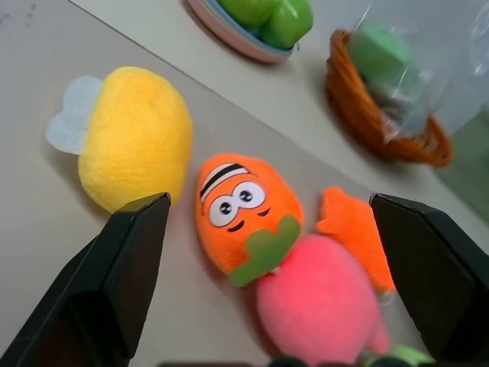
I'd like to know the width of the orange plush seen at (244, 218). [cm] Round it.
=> around 7 centimeters
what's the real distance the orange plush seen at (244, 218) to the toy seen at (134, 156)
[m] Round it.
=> around 0.07 meters
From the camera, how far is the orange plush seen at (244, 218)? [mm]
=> around 172 millimeters
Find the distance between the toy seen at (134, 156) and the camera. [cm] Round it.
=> around 16 centimeters
